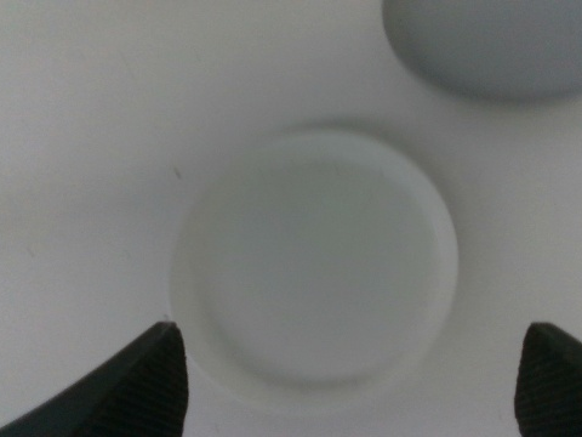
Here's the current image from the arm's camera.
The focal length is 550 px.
| distance from the grey bowl seen at [520, 43] to the white bowl seen at [315, 256] | 20.6 centimeters |
| the white bowl seen at [315, 256] span across | 18.3 centimeters |
